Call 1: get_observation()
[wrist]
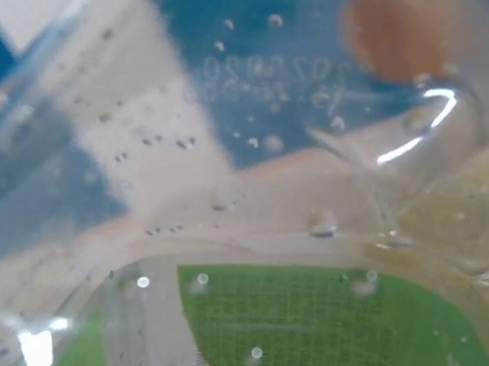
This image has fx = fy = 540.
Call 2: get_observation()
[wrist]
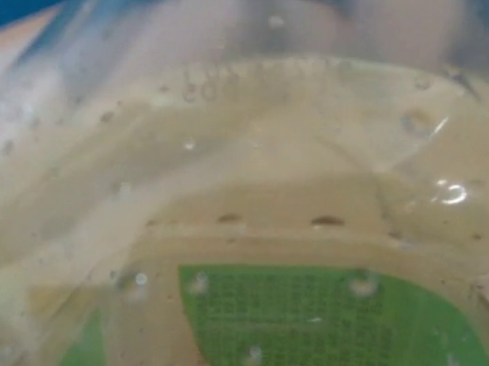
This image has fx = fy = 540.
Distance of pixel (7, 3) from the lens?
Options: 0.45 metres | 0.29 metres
0.45 metres
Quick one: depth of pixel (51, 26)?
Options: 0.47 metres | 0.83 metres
0.47 metres
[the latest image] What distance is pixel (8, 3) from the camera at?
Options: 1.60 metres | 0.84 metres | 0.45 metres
0.45 metres
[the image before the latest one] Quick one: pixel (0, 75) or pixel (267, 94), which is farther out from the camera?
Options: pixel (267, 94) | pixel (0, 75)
pixel (0, 75)
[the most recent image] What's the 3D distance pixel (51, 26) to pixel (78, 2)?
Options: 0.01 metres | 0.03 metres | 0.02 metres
0.03 metres
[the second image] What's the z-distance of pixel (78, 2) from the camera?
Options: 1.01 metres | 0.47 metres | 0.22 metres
0.47 metres
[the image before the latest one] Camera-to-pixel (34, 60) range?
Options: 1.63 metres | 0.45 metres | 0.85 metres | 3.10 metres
0.45 metres
